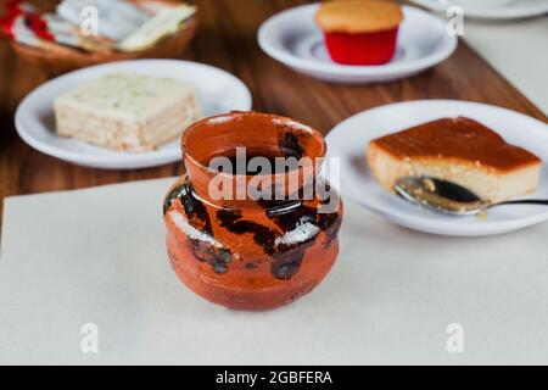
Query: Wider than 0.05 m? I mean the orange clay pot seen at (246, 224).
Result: yes
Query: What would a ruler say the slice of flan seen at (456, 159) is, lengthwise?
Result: ~0.111 m
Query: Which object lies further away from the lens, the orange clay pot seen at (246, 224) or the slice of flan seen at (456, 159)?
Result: the slice of flan
